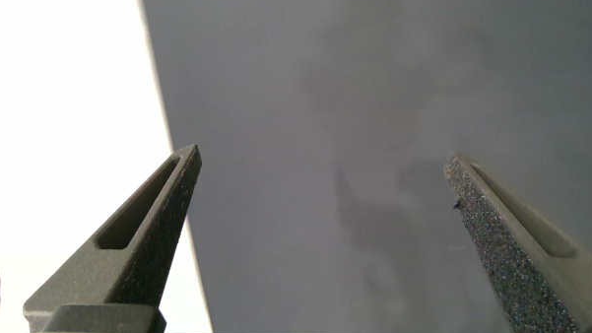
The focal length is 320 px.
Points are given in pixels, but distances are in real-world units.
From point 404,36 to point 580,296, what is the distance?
284mm

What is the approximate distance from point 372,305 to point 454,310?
0.078 metres

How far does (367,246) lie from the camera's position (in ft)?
1.082

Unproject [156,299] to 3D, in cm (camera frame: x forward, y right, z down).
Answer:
(8.5, -3.8, 3.6)

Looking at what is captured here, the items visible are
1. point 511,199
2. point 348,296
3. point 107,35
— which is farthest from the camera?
point 107,35

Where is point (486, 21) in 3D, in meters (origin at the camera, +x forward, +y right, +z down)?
(0.278, 0.167, -0.127)

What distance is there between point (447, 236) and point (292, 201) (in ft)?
0.527

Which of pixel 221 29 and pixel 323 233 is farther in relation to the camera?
pixel 221 29

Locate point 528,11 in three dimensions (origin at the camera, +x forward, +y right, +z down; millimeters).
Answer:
(267, 195, -131)

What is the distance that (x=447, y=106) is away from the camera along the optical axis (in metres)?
0.294

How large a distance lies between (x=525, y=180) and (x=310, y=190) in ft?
0.649

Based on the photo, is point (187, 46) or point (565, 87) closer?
point (565, 87)

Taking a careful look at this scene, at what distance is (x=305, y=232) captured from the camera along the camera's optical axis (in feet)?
1.159

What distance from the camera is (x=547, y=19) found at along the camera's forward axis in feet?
0.860

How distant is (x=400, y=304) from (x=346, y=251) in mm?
74

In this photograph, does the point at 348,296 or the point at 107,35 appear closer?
the point at 348,296

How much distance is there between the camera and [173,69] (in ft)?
1.311

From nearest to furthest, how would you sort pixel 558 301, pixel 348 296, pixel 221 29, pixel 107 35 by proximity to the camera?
1. pixel 558 301
2. pixel 348 296
3. pixel 221 29
4. pixel 107 35

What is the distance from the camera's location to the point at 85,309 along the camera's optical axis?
0.198 feet

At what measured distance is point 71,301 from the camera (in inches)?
2.52

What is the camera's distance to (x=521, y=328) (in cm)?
8.1

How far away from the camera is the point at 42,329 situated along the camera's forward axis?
0.203 ft

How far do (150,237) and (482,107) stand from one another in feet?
0.969
